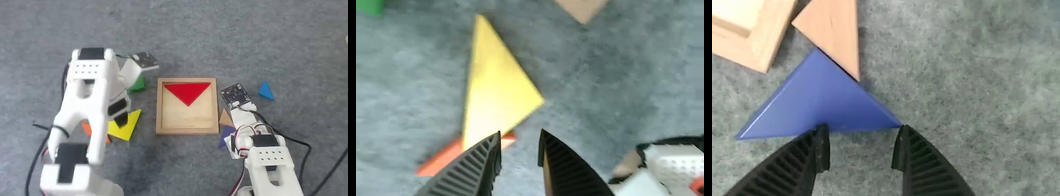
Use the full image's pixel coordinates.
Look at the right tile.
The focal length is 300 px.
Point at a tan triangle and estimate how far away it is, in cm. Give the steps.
Position in the image: (833, 20)
Endpoints: (793, 19), (856, 17)
Size in the image = √((856 - 793)² + (19 - 17)²) = 63 px
Physical size ≈ 2.3 cm
Distance = focal length × physical size / size in the image = 300 × 2.3 / 63 = 11.0 cm
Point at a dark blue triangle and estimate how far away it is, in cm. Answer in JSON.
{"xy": [822, 104], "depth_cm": 11.5}
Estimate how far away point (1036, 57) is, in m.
0.133
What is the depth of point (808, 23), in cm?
11.0
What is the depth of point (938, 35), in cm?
12.7
